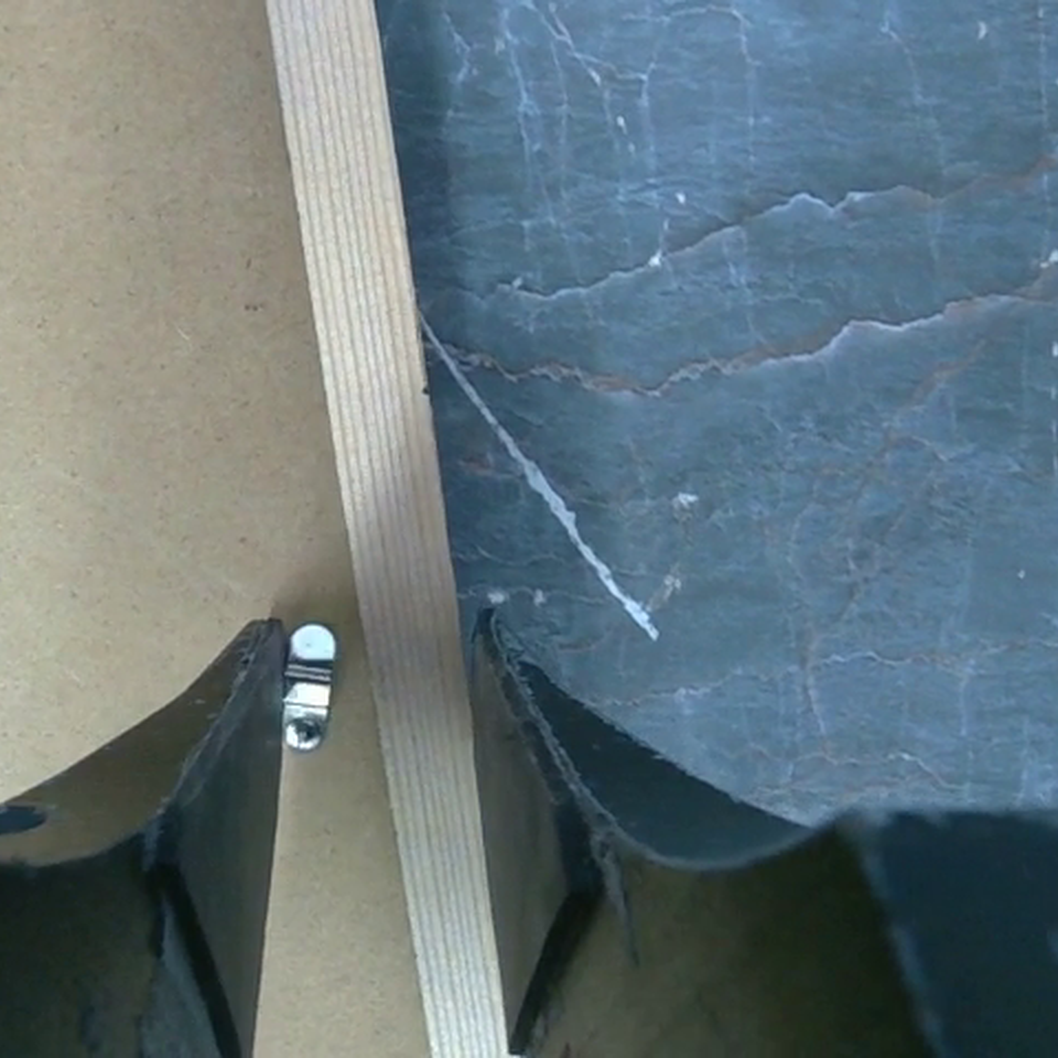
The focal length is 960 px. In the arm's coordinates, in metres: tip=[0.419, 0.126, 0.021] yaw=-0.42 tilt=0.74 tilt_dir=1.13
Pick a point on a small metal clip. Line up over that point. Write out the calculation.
Small metal clip: pixel (314, 640)
Where the gripper would land: (379, 639)
Gap right in the picture ≈ -0.011 m
Gap up in the picture ≈ -0.002 m
Picture right, in the arm's axes = (cos(yaw), sin(yaw)) = (cos(-0.42), sin(-0.42)) = (0.913, -0.408)
Picture up, in the arm's axes = (-sin(yaw), cos(yaw)) = (0.408, 0.913)
Move = gap right × picture right + gap up × picture up = -0.011 × (0.913, -0.408) + (-0.002) × (0.408, 0.913) = (-0.011, 0.003) m
Target = tip + move = (0.419, 0.126) + (-0.011, 0.003) = (0.408, 0.129) m
Length of the move = √((-0.011)² + 0.003²) = 0.011 m
Lined up already (within 0.02 m)? 0.011 < 0.02, so yes
